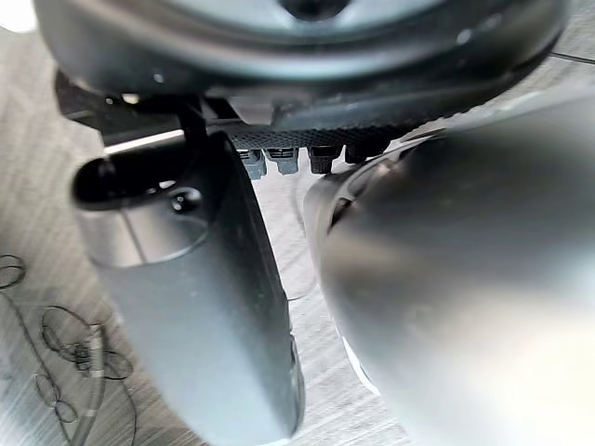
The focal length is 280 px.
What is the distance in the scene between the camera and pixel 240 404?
0.065m

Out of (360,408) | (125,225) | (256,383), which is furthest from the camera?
(360,408)

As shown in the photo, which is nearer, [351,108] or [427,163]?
[351,108]

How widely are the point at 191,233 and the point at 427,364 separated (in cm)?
5.3

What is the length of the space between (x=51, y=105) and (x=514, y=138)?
1259 mm

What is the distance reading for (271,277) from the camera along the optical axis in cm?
6.5

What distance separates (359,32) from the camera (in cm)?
4.1

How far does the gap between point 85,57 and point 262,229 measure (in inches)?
1.73

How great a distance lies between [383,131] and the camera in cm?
9.8

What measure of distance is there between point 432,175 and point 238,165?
50 mm

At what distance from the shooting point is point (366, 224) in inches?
3.03

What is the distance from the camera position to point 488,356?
0.163 feet

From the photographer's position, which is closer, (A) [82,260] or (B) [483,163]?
(B) [483,163]

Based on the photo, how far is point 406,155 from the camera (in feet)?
0.296

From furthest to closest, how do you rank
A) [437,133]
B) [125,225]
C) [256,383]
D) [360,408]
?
[360,408], [437,133], [256,383], [125,225]

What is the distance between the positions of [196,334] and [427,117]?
67mm

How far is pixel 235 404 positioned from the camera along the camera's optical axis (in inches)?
2.54

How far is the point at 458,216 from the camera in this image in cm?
6.0

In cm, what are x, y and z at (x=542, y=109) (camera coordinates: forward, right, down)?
(7.6, 6.6, -3.3)

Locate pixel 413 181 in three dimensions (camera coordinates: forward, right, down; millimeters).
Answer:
(77, 30, -13)

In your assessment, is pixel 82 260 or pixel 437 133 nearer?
pixel 437 133

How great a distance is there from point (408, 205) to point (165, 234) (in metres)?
0.056

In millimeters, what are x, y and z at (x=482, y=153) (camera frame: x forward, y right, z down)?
(69, 44, -18)
